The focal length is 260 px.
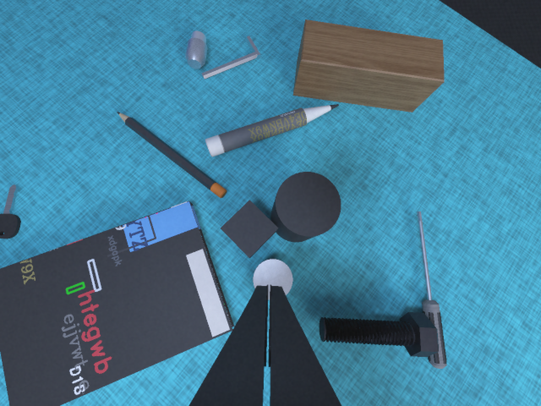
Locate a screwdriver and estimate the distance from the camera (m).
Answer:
[432,306], 0.234 m

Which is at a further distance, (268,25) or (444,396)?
(268,25)

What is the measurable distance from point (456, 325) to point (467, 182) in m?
0.147

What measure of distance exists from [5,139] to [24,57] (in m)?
0.098

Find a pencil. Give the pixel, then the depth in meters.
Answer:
[174, 156], 0.257 meters

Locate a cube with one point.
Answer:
(249, 228)

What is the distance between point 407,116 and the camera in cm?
29.2

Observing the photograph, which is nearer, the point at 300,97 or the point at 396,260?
the point at 396,260

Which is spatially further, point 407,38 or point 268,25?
point 268,25

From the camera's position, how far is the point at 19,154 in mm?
258

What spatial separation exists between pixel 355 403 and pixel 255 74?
0.343m

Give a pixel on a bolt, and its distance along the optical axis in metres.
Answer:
(385, 332), 0.217 metres

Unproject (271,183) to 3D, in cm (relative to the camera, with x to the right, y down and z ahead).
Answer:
(0.1, -2.1, 26.6)

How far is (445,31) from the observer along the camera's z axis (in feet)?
1.051

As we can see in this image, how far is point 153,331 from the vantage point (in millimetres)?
217

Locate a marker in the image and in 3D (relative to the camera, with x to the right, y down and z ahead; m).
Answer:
(264, 129), at (-0.006, -0.074, 0.259)

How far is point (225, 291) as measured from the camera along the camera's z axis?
24.1cm

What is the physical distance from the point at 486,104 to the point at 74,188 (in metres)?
0.460

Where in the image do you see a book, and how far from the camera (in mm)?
(107, 307), 219 mm

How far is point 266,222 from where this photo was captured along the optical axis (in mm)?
221

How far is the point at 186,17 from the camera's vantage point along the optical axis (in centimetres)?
30.5

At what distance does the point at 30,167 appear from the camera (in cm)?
25.6

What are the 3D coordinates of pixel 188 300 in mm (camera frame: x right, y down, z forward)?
(-71, 85, 223)
